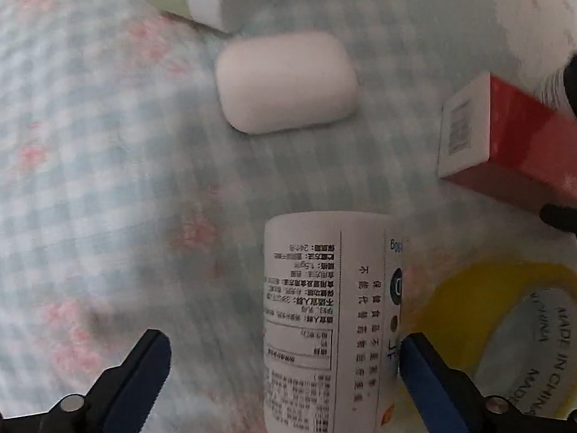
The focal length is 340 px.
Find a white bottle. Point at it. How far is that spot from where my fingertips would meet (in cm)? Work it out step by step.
Where the fingertips would meet: at (284, 336), depth ≈ 13.1 cm
White bottle: at (321, 344), depth ≈ 9.8 cm
Forward = object depth - fingertip depth = 9.8 - 13.1 = -3.3 cm
Right of the fingertips ≈ 1.1 cm
Down from the fingertips ≈ -0.6 cm
Straight-line distance = √(forward² + right² + down²) = √((-3.3)² + 1.1² + (-0.6)²) = 3.5 cm
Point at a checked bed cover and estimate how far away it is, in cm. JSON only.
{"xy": [12, 139], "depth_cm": 13.0}
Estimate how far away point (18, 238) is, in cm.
13.2
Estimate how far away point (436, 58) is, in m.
0.144
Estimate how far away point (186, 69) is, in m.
0.136
